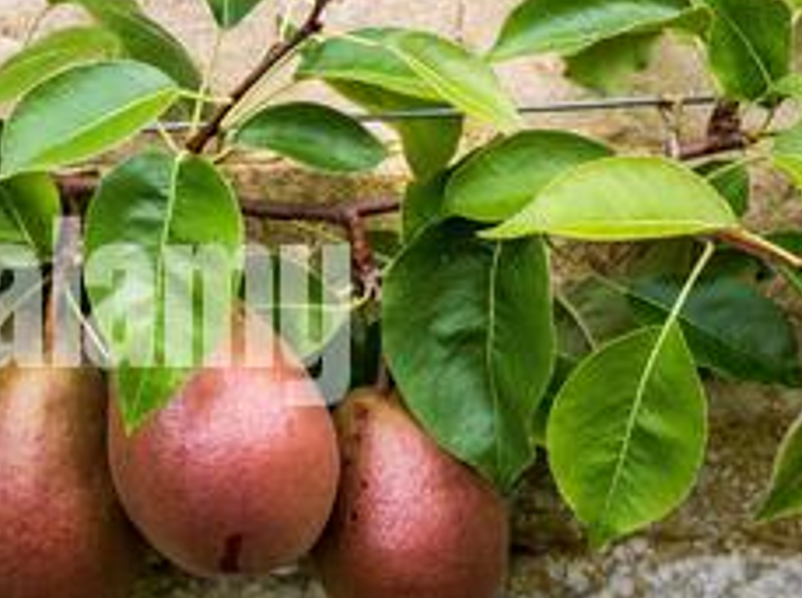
depth to the green leaf at (x=162, y=274)	80.4cm.
the pear at (x=33, y=501) range from camera	85.4cm.
Distance (the green leaf at (x=162, y=274), the spot at (x=492, y=312))	12.5cm.
the spot at (x=492, y=312) depth	86.5cm.
the spot at (x=218, y=236) → the spot at (x=103, y=473) length	10.2cm.
